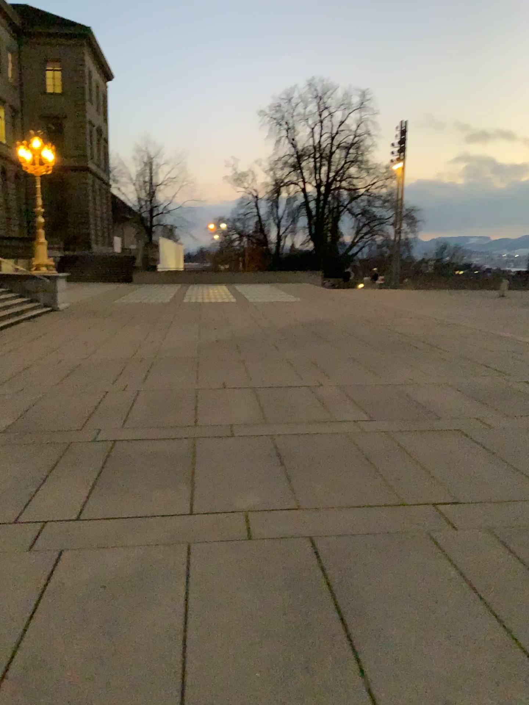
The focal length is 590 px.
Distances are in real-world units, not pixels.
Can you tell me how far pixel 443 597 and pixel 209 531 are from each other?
4.75ft

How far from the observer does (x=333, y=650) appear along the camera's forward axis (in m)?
2.55

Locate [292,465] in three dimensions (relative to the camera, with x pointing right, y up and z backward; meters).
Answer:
(0.24, -1.00, -4.86)

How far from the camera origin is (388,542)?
11.5ft

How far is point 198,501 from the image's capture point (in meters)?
4.15

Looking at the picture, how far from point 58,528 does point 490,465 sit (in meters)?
3.34

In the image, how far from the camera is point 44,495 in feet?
13.8

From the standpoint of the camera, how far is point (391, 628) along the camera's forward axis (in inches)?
107

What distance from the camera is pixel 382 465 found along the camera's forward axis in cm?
483

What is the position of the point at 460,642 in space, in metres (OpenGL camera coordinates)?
(0.88, -1.32, -2.61)

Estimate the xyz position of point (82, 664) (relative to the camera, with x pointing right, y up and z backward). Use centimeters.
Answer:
(-76, -134, -246)

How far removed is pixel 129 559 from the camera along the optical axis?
10.9ft

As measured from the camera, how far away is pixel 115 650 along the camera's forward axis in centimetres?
255

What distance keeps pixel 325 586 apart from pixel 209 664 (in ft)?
2.72

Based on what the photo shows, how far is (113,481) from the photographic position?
4469 millimetres
